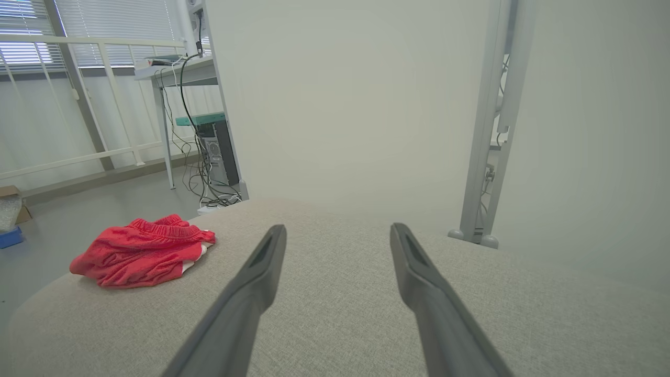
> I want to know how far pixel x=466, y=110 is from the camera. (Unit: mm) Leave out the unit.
557
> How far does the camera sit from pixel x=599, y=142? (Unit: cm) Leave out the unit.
44.3
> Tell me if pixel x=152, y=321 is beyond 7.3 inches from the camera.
yep
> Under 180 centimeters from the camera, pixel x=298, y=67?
yep
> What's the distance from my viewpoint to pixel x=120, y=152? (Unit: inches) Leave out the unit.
77.2
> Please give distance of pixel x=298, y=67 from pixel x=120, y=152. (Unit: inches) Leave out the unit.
76.5
